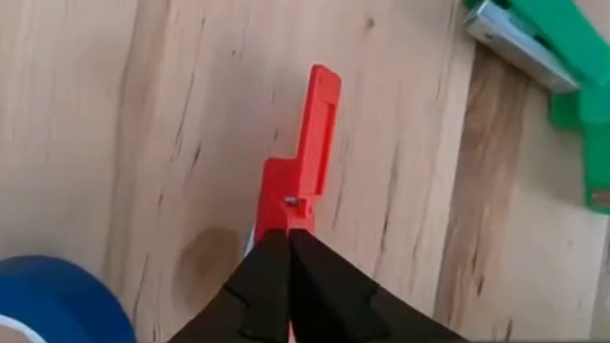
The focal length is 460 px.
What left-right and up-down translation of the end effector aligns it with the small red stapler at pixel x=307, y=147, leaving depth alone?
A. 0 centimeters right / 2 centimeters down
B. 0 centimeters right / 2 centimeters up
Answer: B
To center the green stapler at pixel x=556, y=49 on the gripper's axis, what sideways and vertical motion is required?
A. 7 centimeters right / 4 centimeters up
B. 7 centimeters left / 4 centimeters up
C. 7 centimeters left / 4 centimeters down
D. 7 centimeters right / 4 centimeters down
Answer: A
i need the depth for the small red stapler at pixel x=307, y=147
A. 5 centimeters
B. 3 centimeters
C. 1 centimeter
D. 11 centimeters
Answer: D
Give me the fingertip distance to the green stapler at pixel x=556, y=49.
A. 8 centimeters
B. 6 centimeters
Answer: A
